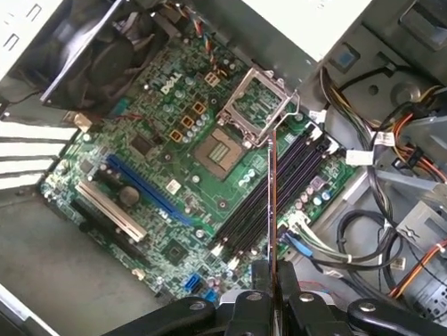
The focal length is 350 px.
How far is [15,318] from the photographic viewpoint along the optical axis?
0.23 metres

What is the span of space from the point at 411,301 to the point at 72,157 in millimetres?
388

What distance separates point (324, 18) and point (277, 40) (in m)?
0.04

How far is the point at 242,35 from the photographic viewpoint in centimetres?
29.6

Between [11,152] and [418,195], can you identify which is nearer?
[418,195]

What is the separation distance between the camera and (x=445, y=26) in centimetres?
19.8

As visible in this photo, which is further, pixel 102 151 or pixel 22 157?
pixel 102 151

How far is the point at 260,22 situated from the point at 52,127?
218 mm

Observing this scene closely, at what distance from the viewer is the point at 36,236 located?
0.34 meters

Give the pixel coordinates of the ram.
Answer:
(271, 204)

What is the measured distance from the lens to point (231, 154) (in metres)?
0.36

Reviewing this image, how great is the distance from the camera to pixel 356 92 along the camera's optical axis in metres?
0.35

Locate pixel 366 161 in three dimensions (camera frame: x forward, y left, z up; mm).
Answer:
(317, -132, 7)

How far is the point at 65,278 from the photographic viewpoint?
31.5 cm

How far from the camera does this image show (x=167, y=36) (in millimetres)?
306

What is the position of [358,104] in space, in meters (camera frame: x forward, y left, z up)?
(0.349, -0.138, 0.065)

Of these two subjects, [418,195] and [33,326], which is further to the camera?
[418,195]

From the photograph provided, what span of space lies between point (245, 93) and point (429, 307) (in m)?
0.29
